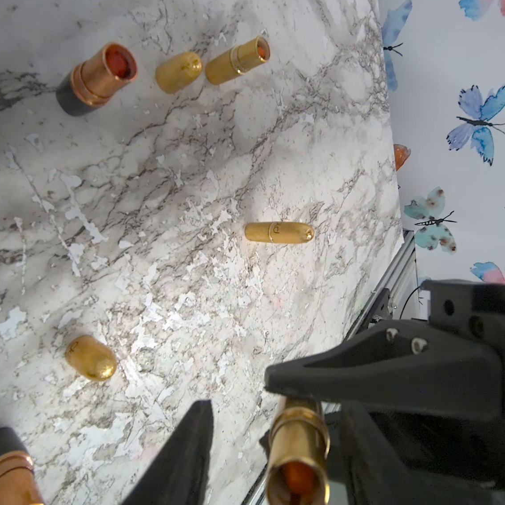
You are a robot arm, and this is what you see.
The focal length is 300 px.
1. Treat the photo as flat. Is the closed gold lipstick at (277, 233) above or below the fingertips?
Above.
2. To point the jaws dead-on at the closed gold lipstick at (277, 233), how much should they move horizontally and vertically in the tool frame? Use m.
0.003 m right, then 0.026 m down.
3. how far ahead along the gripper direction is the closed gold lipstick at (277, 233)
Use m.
0.181 m.
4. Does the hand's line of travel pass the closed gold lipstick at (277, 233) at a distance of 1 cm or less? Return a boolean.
False
